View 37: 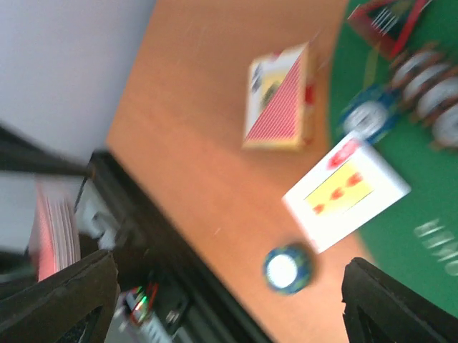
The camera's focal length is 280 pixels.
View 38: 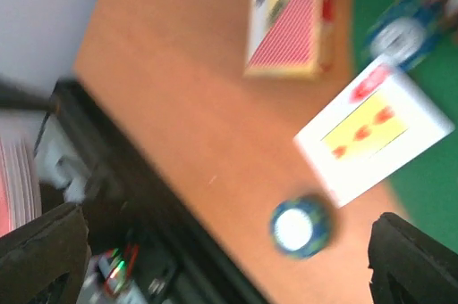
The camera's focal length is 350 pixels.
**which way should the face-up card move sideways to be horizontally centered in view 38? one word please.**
left

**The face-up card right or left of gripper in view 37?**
right

